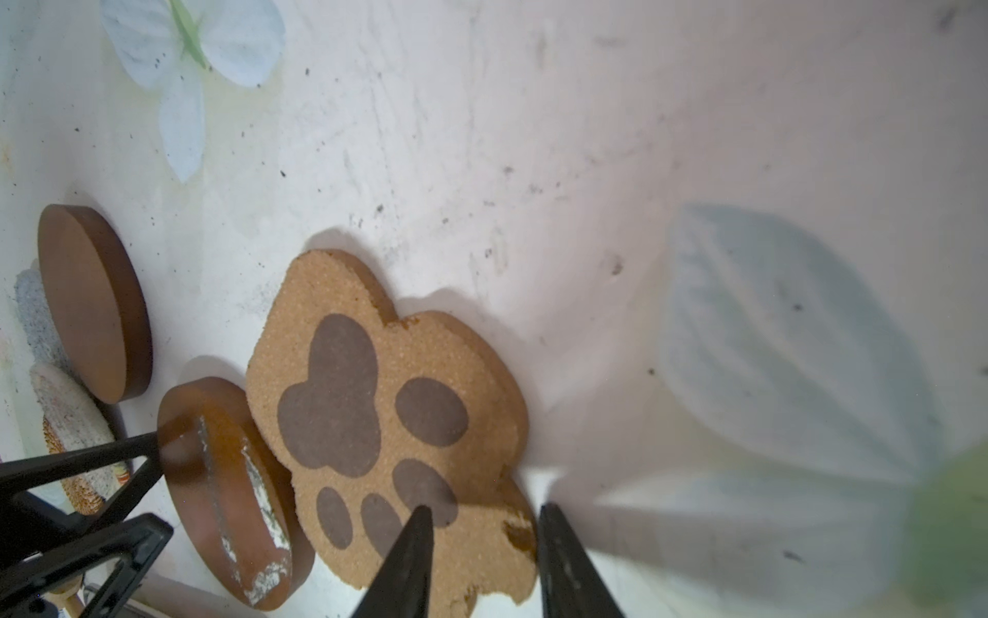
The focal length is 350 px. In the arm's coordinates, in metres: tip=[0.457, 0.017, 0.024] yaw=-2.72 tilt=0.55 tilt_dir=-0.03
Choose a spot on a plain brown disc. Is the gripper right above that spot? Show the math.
Plain brown disc: pixel (94, 294)
Going straight down, the gripper lands at: (483, 520)
Gap right in the image: about -0.236 m
Gap up in the image: about 0.044 m
Image right, in the arm's axes = (cos(yaw), sin(yaw)) = (cos(-2.72), sin(-2.72)) = (-0.912, -0.409)
Image up, in the arm's axes = (-sin(yaw), cos(yaw)) = (0.409, -0.912)
Move = gap right * image right + gap up * image up = -0.236 * (-0.912, -0.409) + 0.044 * (0.409, -0.912) = (0.233, 0.056) m
Target = tip + move = (0.457, 0.017) + (0.233, 0.056) = (0.690, 0.073) m
Distance to move = sqrt(0.233^2 + 0.056^2) = 0.240 m
Lined up (within 0.02 m)? 0.240 >= 0.02, so no
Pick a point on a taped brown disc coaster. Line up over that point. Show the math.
Taped brown disc coaster: pixel (228, 481)
Going straight down, the gripper lands at: (483, 520)
Gap right in the image: about -0.122 m
Gap up in the image: about -0.024 m (as if seen from straight overhead; perspective puts the point's pixel above the landing spot)
Image right, in the arm's axes = (cos(yaw), sin(yaw)) = (cos(-2.72), sin(-2.72)) = (-0.912, -0.409)
Image up, in the arm's axes = (-sin(yaw), cos(yaw)) = (0.409, -0.912)
Move = gap right * image right + gap up * image up = -0.122 * (-0.912, -0.409) + (-0.024) * (0.409, -0.912) = (0.101, 0.072) m
Target = tip + move = (0.457, 0.017) + (0.101, 0.072) = (0.558, 0.089) m
Distance to move = sqrt(0.101^2 + 0.072^2) = 0.124 m
Already lined up (within 0.02 m)? 0.124 >= 0.02, so no
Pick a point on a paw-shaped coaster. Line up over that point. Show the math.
Paw-shaped coaster: pixel (389, 410)
Going straight down, the gripper lands at: (483, 520)
Gap right in the image: about -0.032 m
Gap up in the image: about 0.024 m
Image right, in the arm's axes = (cos(yaw), sin(yaw)) = (cos(-2.72), sin(-2.72)) = (-0.912, -0.409)
Image up, in the arm's axes = (-sin(yaw), cos(yaw)) = (0.409, -0.912)
Move = gap right * image right + gap up * image up = -0.032 * (-0.912, -0.409) + 0.024 * (0.409, -0.912) = (0.039, -0.009) m
Target = tip + move = (0.457, 0.017) + (0.039, -0.009) = (0.496, 0.008) m
Distance to move = sqrt(0.039^2 + (-0.009)^2) = 0.040 m
Already lined up (within 0.02 m)? 0.040 >= 0.02, so no
